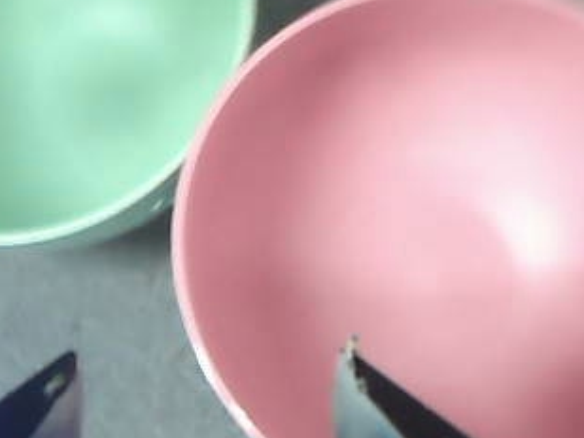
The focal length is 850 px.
Tell me the distance from the viewpoint to the red bowl at (479, 233).
=> Approximately 30.0 centimetres
What distance is the surface at (562, 174) from the camera at?
=> Approximately 28.5 centimetres
Depth to the surface at (61, 212), please.
=> Approximately 31.8 centimetres
Farther one, the surface at (201, 93) or the surface at (4, 431)?
=> The surface at (201, 93)
Could you estimate how far the surface at (424, 399) is from the camera?
=> Approximately 27.8 centimetres
